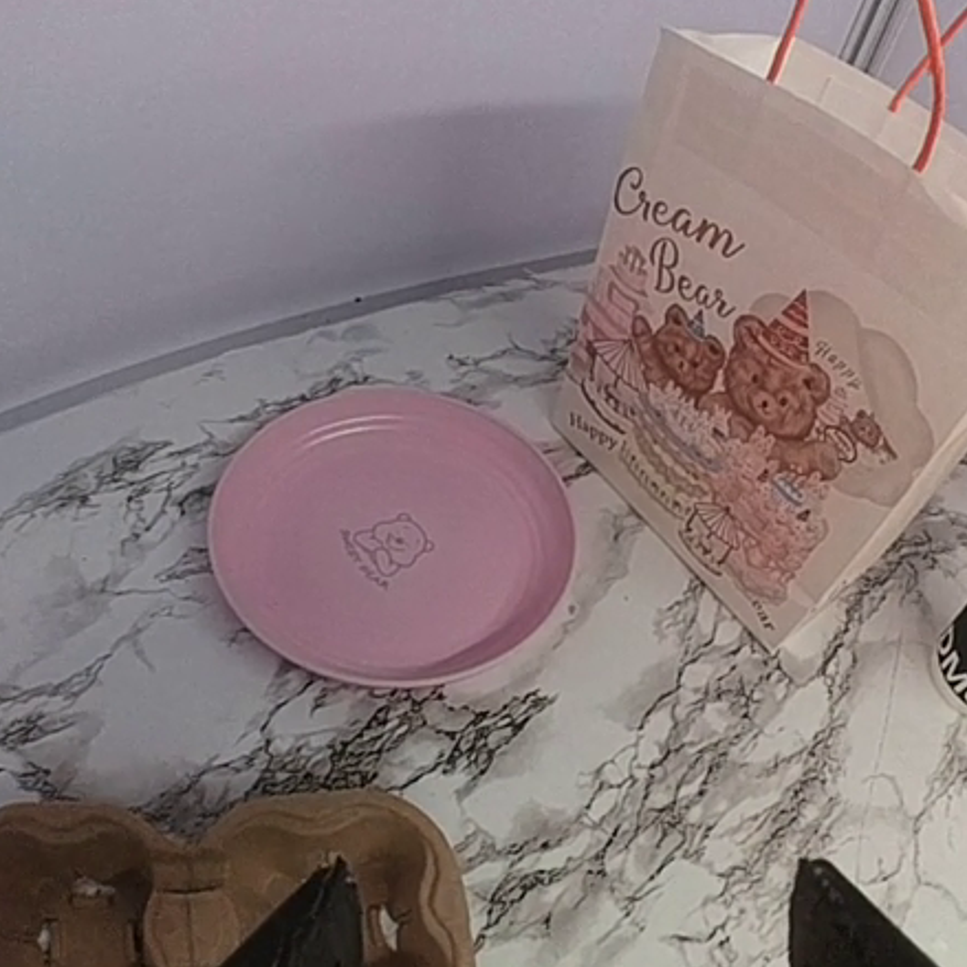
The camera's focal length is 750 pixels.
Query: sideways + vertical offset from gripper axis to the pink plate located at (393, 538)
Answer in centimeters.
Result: 9.8 cm left and 9.0 cm down
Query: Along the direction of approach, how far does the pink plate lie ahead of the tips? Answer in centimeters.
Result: ~29.9 cm
